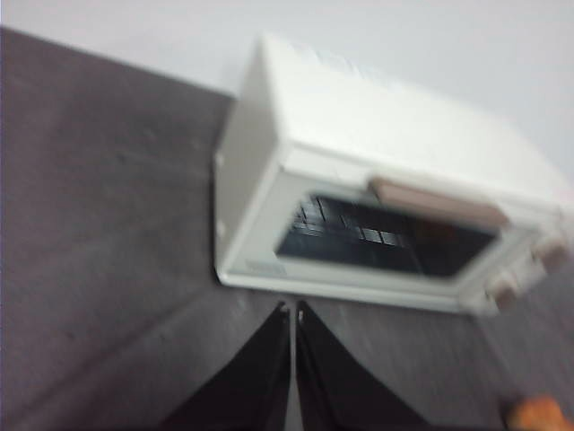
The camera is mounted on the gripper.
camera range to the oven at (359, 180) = 314mm.
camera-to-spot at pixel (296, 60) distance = 403mm.
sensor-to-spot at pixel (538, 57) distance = 743mm.
